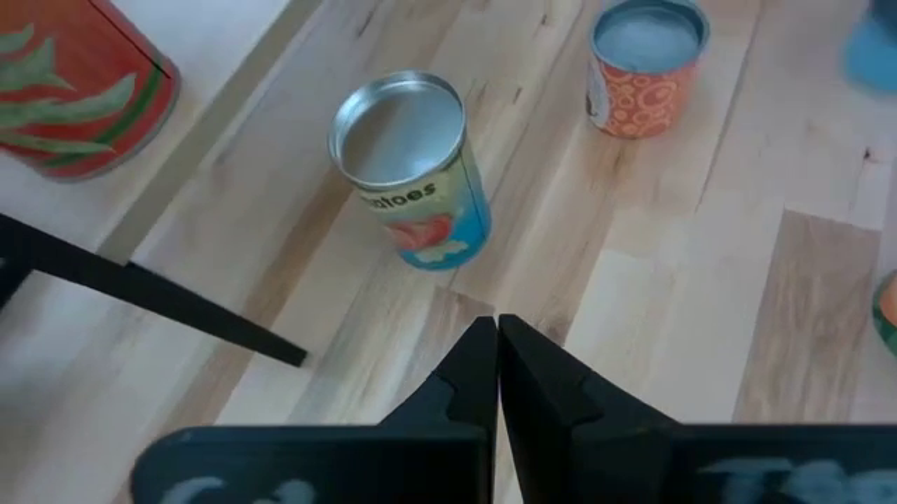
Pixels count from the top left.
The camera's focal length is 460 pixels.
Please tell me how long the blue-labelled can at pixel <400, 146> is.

About 4.5in.

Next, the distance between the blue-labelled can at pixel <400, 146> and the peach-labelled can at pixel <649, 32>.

About 6.8in.

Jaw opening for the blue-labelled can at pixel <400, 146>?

About 2.3in.

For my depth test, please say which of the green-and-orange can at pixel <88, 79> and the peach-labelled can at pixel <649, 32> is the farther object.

The peach-labelled can.

